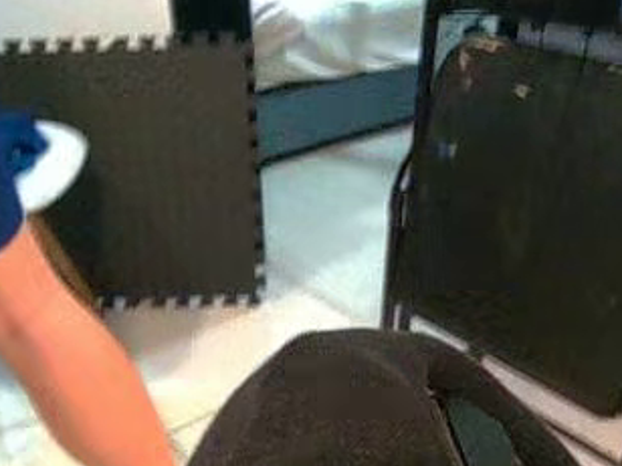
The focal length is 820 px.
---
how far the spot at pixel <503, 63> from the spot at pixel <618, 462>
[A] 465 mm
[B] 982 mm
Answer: [A] 465 mm
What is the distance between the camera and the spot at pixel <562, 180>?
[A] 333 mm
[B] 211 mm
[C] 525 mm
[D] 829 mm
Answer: [D] 829 mm
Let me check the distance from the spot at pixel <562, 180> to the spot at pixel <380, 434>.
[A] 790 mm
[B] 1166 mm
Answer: [A] 790 mm
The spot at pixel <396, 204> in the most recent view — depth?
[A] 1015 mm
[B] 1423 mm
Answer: [A] 1015 mm
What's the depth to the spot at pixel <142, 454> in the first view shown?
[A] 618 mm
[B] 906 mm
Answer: [B] 906 mm
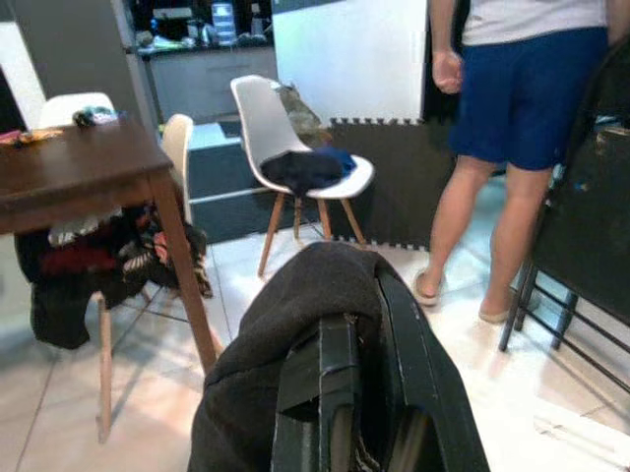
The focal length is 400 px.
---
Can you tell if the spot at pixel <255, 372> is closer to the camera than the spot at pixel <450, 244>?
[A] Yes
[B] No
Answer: [A] Yes
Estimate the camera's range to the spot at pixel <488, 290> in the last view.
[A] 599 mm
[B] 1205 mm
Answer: [B] 1205 mm
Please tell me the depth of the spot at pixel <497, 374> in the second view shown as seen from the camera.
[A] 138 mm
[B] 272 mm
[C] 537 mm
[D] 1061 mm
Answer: [D] 1061 mm
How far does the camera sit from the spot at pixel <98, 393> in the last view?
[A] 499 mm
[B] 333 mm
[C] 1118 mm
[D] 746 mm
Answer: [C] 1118 mm
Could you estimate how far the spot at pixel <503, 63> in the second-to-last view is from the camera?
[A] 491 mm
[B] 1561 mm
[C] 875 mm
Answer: [C] 875 mm
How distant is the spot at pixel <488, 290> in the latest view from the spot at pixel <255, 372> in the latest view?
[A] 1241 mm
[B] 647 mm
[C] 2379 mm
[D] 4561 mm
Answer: [A] 1241 mm
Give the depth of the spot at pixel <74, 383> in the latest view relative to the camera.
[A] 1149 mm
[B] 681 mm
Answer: [A] 1149 mm
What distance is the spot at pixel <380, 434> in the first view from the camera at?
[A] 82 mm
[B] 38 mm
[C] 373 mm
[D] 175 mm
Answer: [A] 82 mm
